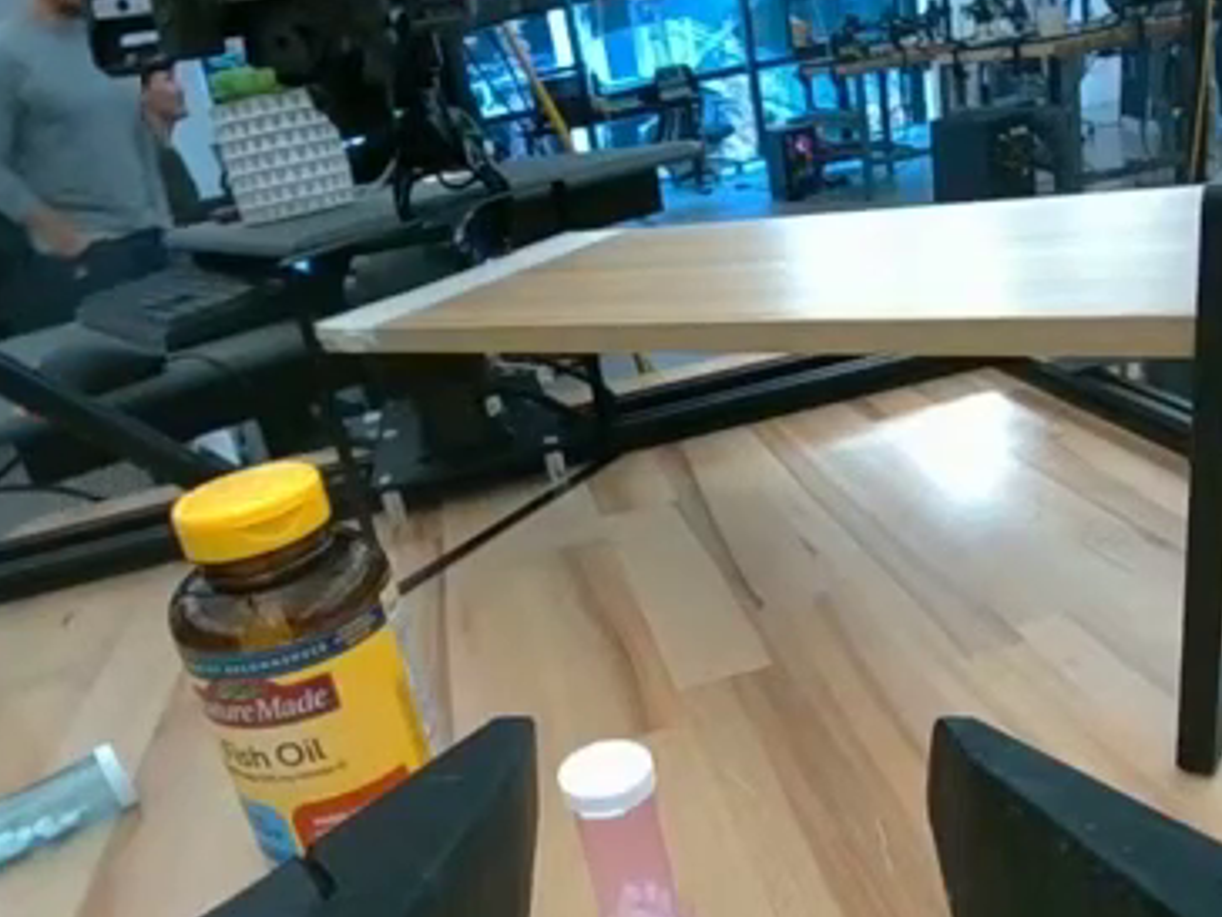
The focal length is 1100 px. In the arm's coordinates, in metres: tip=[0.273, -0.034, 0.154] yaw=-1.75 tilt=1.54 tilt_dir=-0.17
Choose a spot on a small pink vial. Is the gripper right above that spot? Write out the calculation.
Small pink vial: pixel (609, 780)
Going straight down, the gripper lands: below the image
Offset right in the image ≈ -0.038 m
Offset up in the image ≈ 0.155 m
Image right, in the arm's axes = (cos(yaw), sin(yaw)) = (cos(-1.75), sin(-1.75)) = (-0.178, -0.984)
Image up, in the arm's axes = (-sin(yaw), cos(yaw)) = (0.984, -0.178)
Move = offset right × image right + offset up × image up = -0.038 × (-0.178, -0.984) + 0.155 × (0.984, -0.178) = (0.159, 0.010) m
Target = tip + move = (0.273, -0.034) + (0.159, 0.010) = (0.432, -0.024) m
Length of the move = √(0.159² + 0.010²) = 0.159 m
Lined up (within 0.02 m)? 0.159 ≥ 0.02, so no
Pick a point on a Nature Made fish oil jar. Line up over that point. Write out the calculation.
Nature Made fish oil jar: pixel (283, 599)
Going straight down, the gripper lands: below the image
Offset right in the image ≈ -0.127 m
Offset up in the image ≈ 0.196 m
Image right, in the arm's axes = (cos(yaw), sin(yaw)) = (cos(-1.75), sin(-1.75)) = (-0.178, -0.984)
Image up, in the arm's axes = (-sin(yaw), cos(yaw)) = (0.984, -0.178)
Move = offset right × image right + offset up × image up = -0.127 × (-0.178, -0.984) + 0.196 × (0.984, -0.178) = (0.215, 0.090) m
Target = tip + move = (0.273, -0.034) + (0.215, 0.090) = (0.488, 0.056) m
Length of the move = √(0.215² + 0.090²) = 0.233 m
Lined up before the move (within 0.02 m)? 0.233 ≥ 0.02, so no
